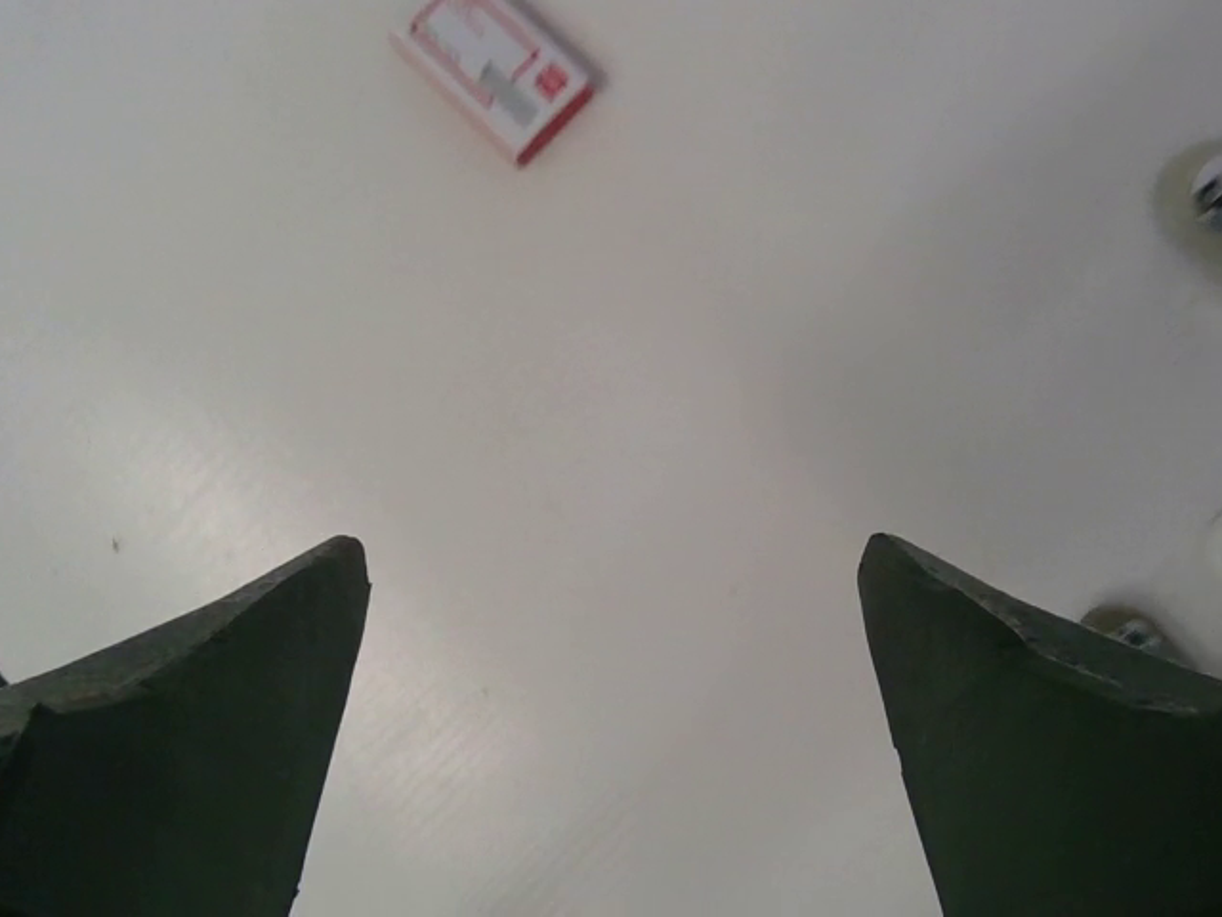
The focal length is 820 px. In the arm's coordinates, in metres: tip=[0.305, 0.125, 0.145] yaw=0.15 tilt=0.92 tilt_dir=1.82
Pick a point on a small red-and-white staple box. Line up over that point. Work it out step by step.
Small red-and-white staple box: at (493, 62)
Going straight down, the gripper lands at: (664, 516)
Offset right in the picture: about -0.064 m
Offset up in the picture: about 0.167 m
Picture right, in the arm's axes = (cos(yaw), sin(yaw)) = (cos(0.15), sin(0.15)) = (0.989, 0.149)
Picture up, in the arm's axes = (-sin(yaw), cos(yaw)) = (-0.149, 0.989)
Move = offset right * picture right + offset up * picture up = -0.064 * (0.989, 0.149) + 0.167 * (-0.149, 0.989) = (-0.088, 0.156) m
Target = tip + move = (0.305, 0.125) + (-0.088, 0.156) = (0.217, 0.281) m
Length of the move = sqrt((-0.088)^2 + 0.156^2) = 0.179 m
Lined up to begin with (within 0.02 m)? 0.179 >= 0.02, so no
